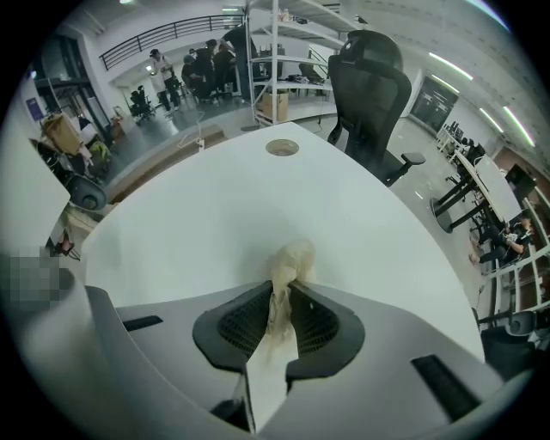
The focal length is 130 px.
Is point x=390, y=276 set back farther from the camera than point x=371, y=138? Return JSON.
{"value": false}

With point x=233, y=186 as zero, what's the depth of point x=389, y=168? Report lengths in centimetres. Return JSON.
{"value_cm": 47.3}

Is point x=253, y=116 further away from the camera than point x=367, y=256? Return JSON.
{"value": true}

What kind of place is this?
An indoor office or workshop.

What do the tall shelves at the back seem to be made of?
The shelves seem to be made of white-painted metal.

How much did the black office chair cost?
Can't tell from the photo.

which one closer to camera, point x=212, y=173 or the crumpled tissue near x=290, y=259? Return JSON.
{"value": "crumpled tissue near x=290, y=259"}

